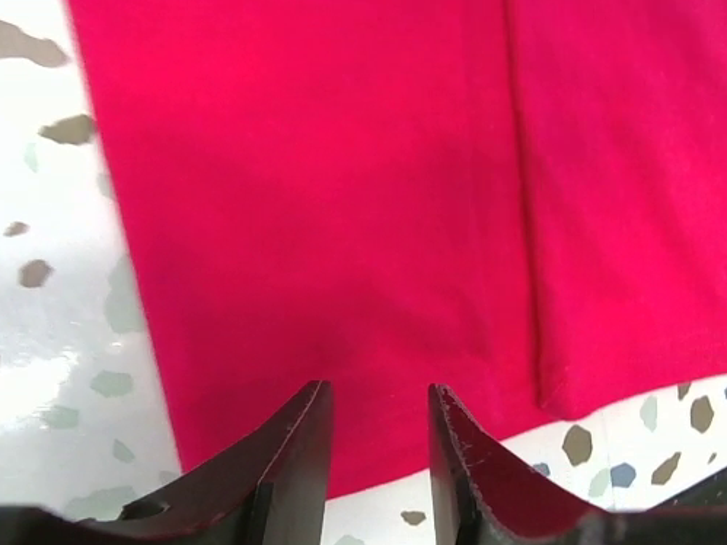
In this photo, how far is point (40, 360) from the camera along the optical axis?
0.536 ft

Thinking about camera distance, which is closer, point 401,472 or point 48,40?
point 48,40

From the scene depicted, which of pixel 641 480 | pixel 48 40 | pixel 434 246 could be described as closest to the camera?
pixel 48 40

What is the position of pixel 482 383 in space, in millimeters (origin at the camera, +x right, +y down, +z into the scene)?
(44, 41, 206)

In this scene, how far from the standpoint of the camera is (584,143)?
203mm

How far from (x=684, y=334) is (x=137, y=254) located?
0.682 feet

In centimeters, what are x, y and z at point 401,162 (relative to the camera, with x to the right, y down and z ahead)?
(1.2, -3.5, 18.4)

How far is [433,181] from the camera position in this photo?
188mm

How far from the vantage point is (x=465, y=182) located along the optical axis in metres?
0.19

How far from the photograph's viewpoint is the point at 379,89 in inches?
7.03

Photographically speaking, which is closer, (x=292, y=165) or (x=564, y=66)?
(x=292, y=165)

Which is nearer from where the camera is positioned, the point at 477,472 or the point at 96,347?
the point at 477,472

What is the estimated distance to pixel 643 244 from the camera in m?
0.22

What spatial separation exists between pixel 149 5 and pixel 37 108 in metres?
0.04

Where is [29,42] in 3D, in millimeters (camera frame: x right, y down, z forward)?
(-84, -58, 153)

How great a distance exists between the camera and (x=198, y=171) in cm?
16.7

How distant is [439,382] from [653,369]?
0.308 feet

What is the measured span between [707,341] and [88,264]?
9.16 inches

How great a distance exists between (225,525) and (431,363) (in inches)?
5.55

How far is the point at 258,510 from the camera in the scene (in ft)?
0.24

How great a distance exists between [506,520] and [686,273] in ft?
0.66

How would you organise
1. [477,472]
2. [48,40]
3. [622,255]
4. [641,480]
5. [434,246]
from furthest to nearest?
[641,480] → [622,255] → [434,246] → [48,40] → [477,472]

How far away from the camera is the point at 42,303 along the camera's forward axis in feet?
0.53
